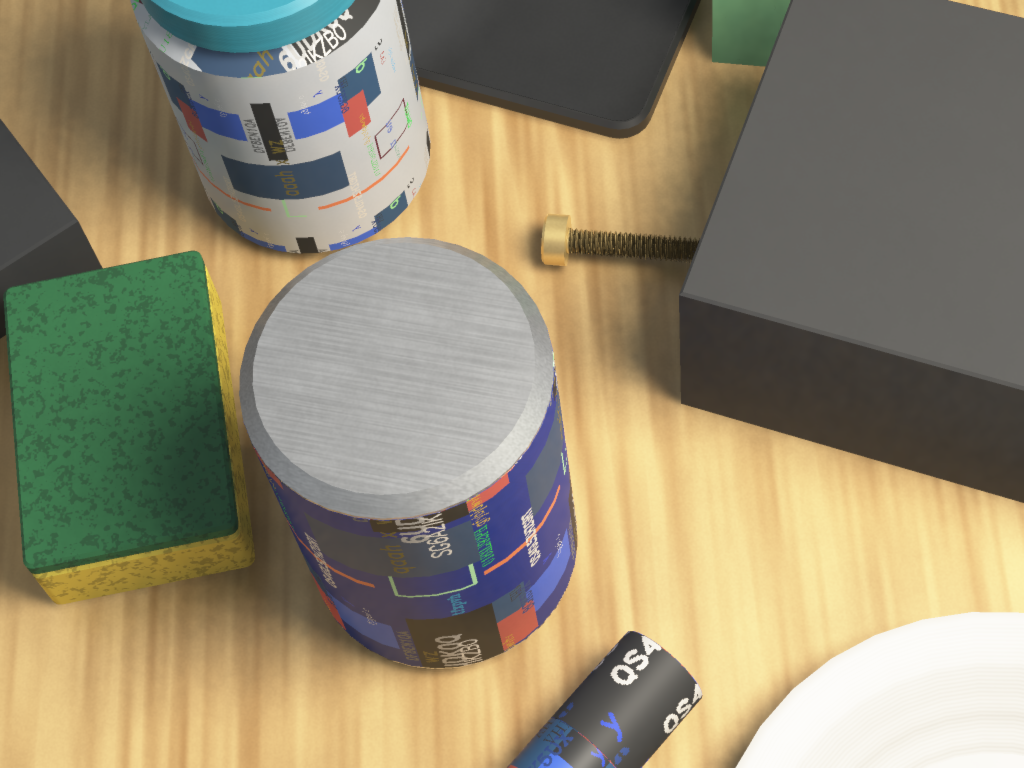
**camera to the bolt near column 606, row 243 distance pls
a) 0.275 m b) 1.275 m c) 0.592 m**
c

**Depth of the can near column 416, row 447 from the viewer?
a) 0.296 m b) 1.077 m c) 0.700 m d) 0.455 m**
d

**The sponge near column 125, row 429 — depth?
a) 0.277 m b) 0.139 m c) 0.555 m d) 1.110 m**
c

